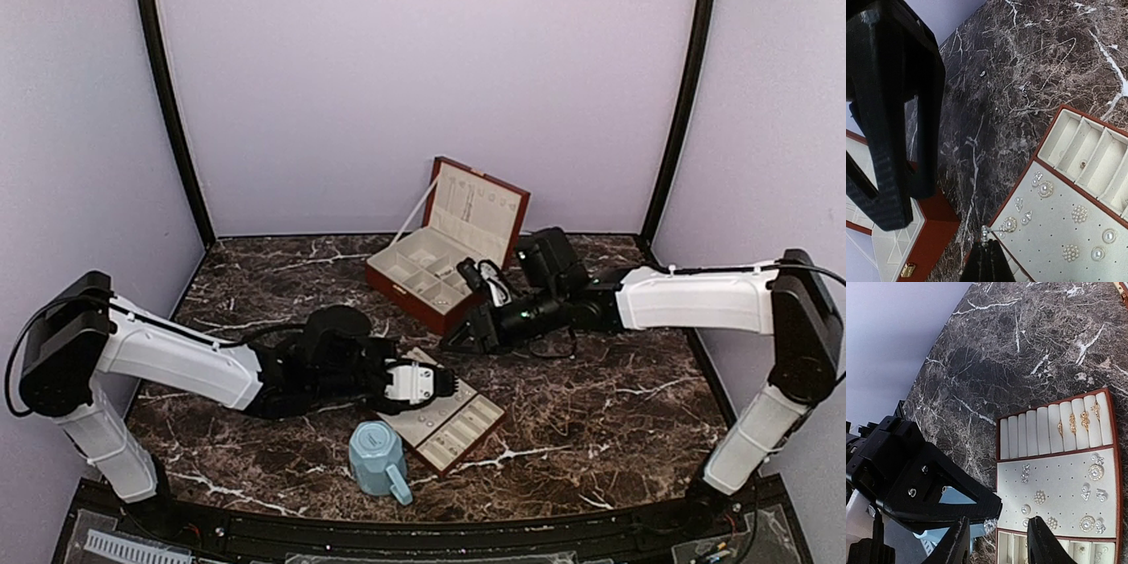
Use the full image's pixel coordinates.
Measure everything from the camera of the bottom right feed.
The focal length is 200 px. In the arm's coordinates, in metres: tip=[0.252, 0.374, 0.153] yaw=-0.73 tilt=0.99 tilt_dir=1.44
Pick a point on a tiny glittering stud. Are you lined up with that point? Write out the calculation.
Tiny glittering stud: at (990, 524)
Spot straight below the gripper: (1077, 504)
Gap right in the picture ≈ -0.029 m
Gap up in the picture ≈ -0.006 m
Picture right, in the arm's axes = (cos(yaw), sin(yaw)) = (cos(-0.73), sin(-0.73)) = (0.745, -0.667)
Picture up, in the arm's axes = (-sin(yaw), cos(yaw)) = (0.667, 0.745)
Move = gap right × picture right + gap up × picture up = -0.029 × (0.745, -0.667) + (-0.006) × (0.667, 0.745) = (-0.026, 0.015) m
New position = tip + move = (0.252, 0.374) + (-0.026, 0.015) = (0.226, 0.389) m
Length of the move = √((-0.026)² + 0.015²) = 0.030 m
Lined up (within 0.02 m)? 0.030 ≥ 0.02, so no
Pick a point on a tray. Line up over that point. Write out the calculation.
Tray: at (1062, 485)
Spot straight below the gripper: (1077, 504)
Gap right in the picture ≈ -0.016 m
Gap up in the picture ≈ 0.021 m
Picture right, in the arm's axes = (cos(yaw), sin(yaw)) = (cos(-0.73), sin(-0.73)) = (0.745, -0.667)
Picture up, in the arm's axes = (-sin(yaw), cos(yaw)) = (0.667, 0.745)
Move = gap right × picture right + gap up × picture up = -0.016 × (0.745, -0.667) + 0.021 × (0.667, 0.745) = (0.002, 0.026) m
New position = tip + move = (0.252, 0.374) + (0.002, 0.026) = (0.254, 0.400) m
Length of the move = √(0.002² + 0.026²) = 0.026 m
Lined up before the move (within 0.02 m)? 0.026 ≥ 0.02, so no
